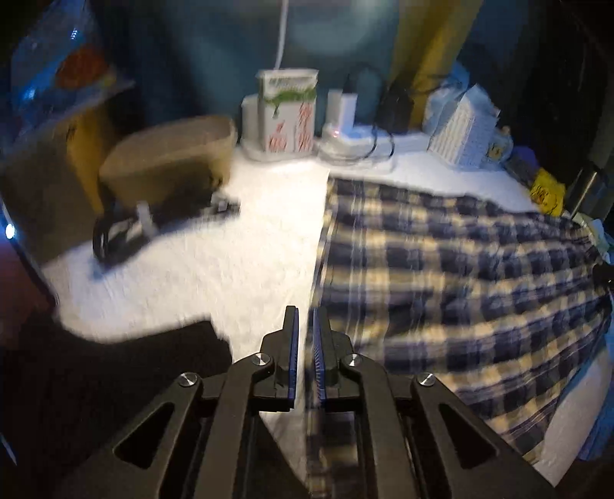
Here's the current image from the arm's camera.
Q: brown round box visible? Return a boolean.
A: true
Q: how far is the spot at pixel (240, 341) from the carton at (288, 111) in real life
Give it in centimetres.
A: 24.9 centimeters
